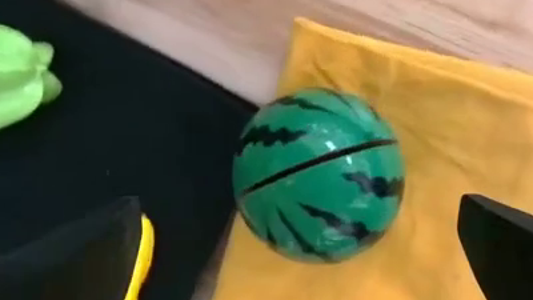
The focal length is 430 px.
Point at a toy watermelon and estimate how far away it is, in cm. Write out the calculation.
Position in the image: (319, 176)
Edges: (318, 88), (318, 262)
Apparent size = 262 - 88 = 174 px
Real size ≈ 5.8 cm
Depth = focal length · real size / apparent size = 430 · 5.8 / 174 = 14.3 cm
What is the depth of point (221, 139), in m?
0.197
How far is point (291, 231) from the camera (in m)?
0.136
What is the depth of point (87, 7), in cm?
22.1
